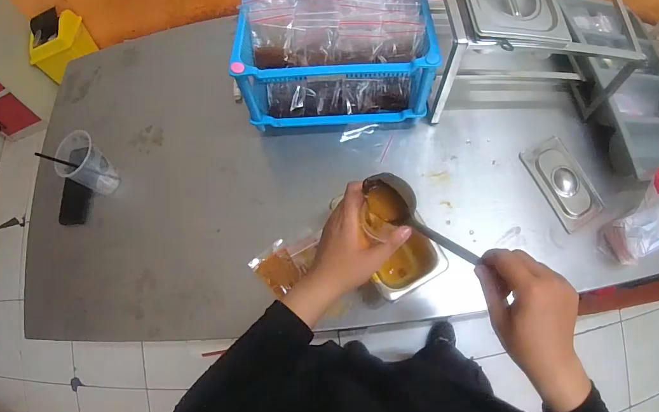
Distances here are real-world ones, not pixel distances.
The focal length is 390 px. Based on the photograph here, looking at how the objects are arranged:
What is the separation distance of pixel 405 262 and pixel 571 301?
341 millimetres

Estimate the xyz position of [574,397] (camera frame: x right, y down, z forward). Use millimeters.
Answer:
(211, 165, 261)

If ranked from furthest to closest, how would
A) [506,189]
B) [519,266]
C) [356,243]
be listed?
1. [506,189]
2. [356,243]
3. [519,266]

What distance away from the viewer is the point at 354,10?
569 millimetres

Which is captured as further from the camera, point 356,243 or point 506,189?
point 506,189

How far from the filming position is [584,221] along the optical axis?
61.2 centimetres

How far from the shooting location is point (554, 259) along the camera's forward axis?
1.972 ft

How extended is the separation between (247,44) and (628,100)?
74.8 cm

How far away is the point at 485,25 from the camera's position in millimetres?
495

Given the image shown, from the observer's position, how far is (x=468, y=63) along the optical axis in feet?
2.704

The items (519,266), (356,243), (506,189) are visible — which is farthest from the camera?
(506,189)

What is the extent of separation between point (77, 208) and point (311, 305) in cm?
57.6

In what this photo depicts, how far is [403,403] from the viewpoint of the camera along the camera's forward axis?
0.349m

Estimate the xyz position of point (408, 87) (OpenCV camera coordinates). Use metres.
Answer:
(0.144, -0.224, 0.697)

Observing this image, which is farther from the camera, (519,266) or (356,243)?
(356,243)

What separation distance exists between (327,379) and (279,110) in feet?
1.601

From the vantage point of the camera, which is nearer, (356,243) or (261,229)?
(356,243)

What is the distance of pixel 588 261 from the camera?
588 mm

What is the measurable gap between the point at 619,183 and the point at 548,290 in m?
0.573

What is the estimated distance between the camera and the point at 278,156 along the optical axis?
27.68 inches

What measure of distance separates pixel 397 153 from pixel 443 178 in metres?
0.094

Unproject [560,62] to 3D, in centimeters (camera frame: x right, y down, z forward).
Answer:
(49.3, -32.5, 70.4)

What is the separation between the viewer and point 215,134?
2.375 ft
